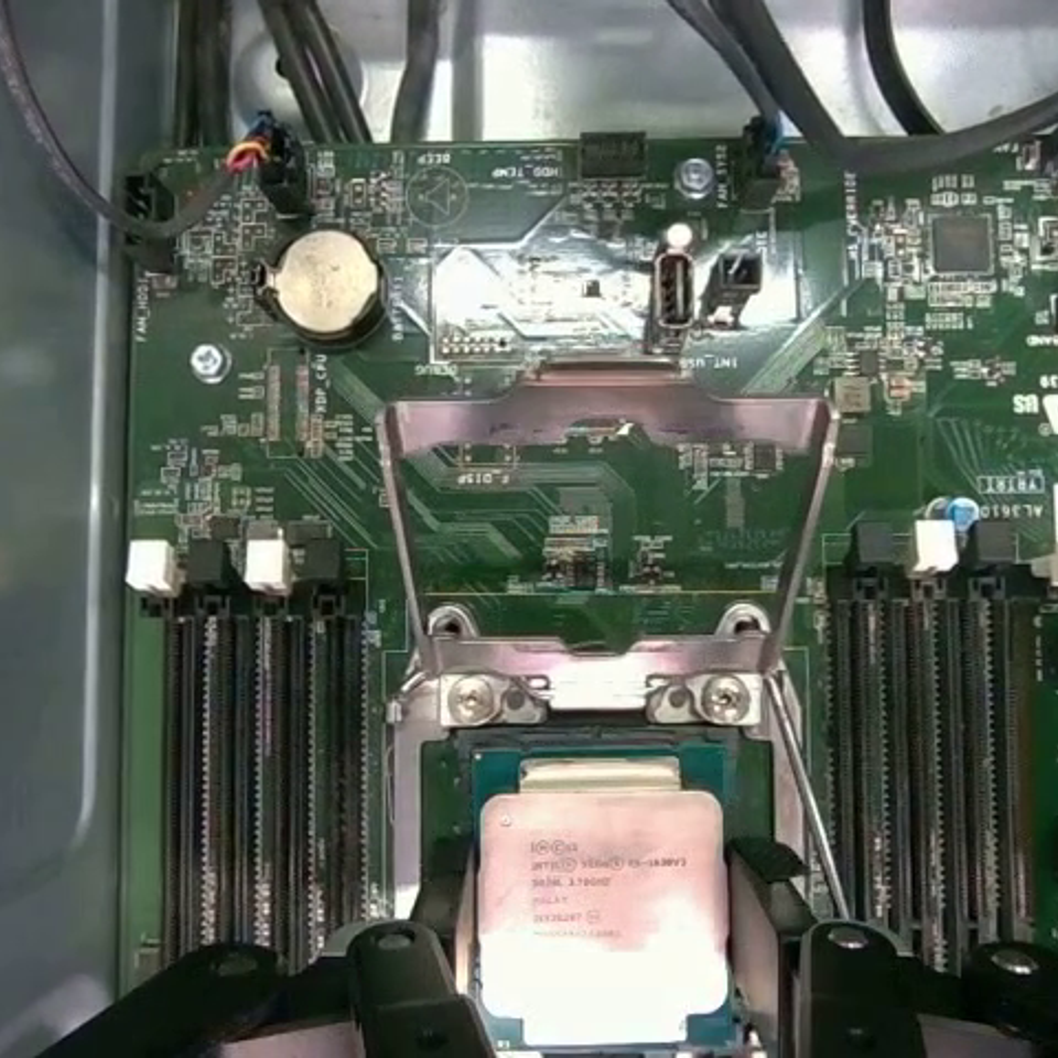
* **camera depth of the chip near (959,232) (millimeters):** 169
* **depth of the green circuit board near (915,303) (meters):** 0.17
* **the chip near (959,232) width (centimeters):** 1
